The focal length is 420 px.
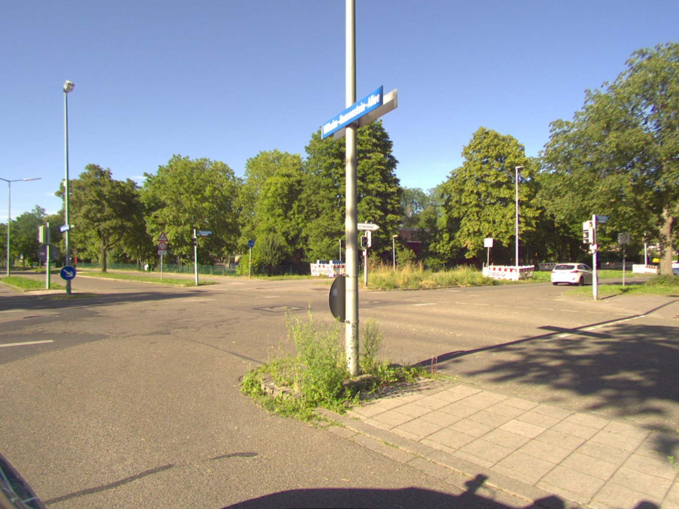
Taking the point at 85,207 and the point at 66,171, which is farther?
the point at 85,207

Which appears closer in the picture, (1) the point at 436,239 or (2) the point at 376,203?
(2) the point at 376,203

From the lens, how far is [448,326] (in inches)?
386

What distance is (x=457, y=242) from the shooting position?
50927mm

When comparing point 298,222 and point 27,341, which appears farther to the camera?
point 298,222

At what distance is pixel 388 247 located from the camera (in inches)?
1854

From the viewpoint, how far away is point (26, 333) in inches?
342

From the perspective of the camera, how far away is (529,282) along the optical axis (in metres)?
32.9

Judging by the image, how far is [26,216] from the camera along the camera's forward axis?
78516 mm

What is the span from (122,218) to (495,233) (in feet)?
138

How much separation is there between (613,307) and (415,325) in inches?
369

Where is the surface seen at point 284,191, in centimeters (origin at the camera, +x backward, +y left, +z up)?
(-4620, 601, 675)

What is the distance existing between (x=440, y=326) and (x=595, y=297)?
40.9 ft

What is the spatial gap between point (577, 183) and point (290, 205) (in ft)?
107

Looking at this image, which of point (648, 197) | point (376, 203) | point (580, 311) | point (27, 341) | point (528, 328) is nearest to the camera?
point (27, 341)

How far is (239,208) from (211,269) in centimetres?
3277

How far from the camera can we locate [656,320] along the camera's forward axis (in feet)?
38.8

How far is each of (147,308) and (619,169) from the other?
20845 millimetres

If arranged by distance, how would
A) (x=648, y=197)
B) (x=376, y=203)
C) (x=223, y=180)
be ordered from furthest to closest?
(x=223, y=180) > (x=376, y=203) > (x=648, y=197)

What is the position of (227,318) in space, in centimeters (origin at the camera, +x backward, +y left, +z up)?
(-1126, 299, -166)

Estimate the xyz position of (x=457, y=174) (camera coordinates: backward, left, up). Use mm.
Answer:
(-54901, -15236, 9957)

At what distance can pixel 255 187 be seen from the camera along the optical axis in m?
64.5

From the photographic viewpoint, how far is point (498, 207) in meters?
52.2
